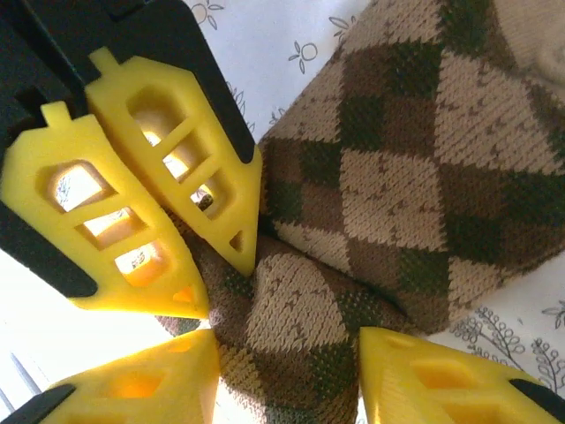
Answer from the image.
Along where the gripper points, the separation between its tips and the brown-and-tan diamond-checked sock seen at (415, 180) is 0.01 m.
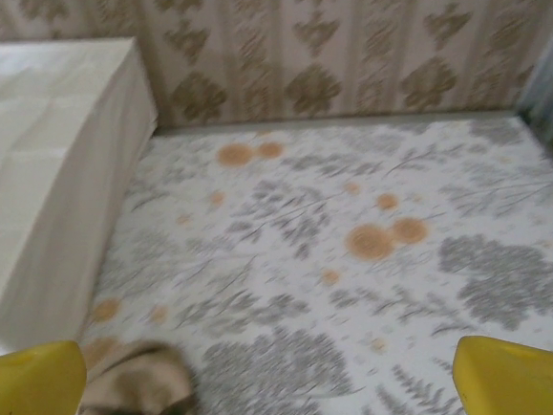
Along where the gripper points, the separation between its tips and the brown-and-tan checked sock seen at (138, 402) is 0.10 m.
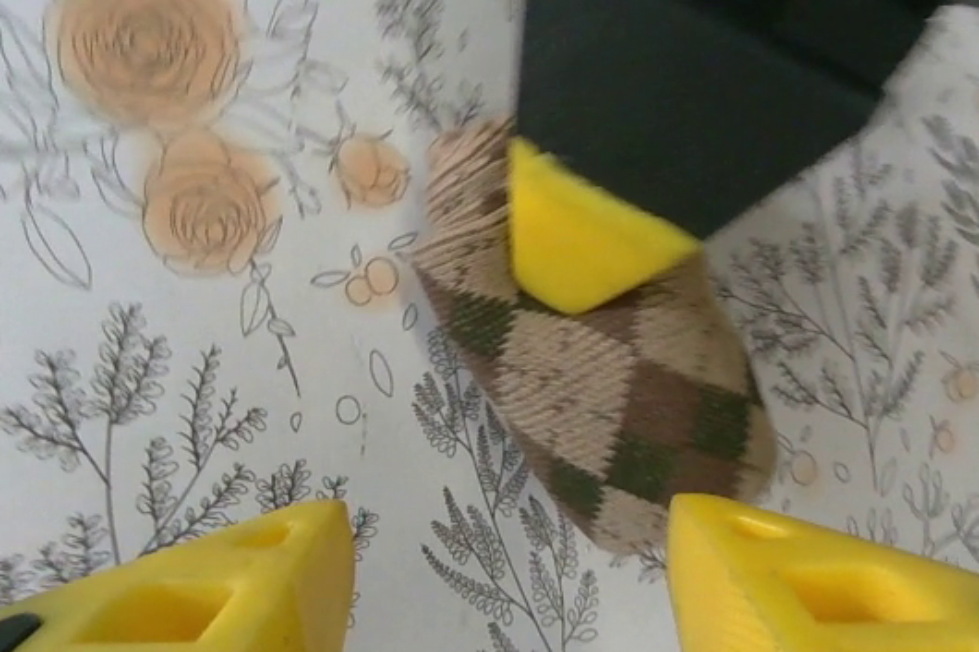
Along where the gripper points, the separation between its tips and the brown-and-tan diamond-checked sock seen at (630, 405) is 0.04 m.
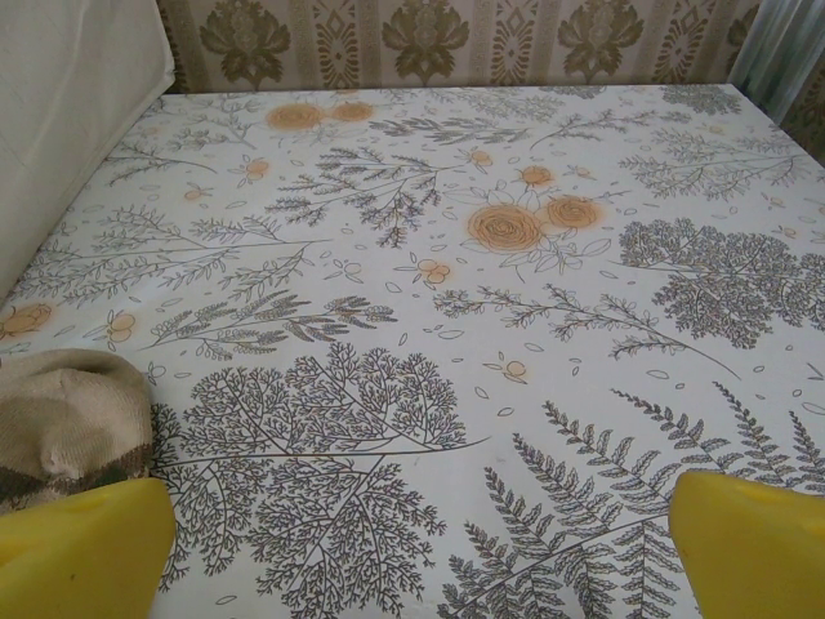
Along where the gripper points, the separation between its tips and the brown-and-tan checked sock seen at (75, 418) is 0.07 m.
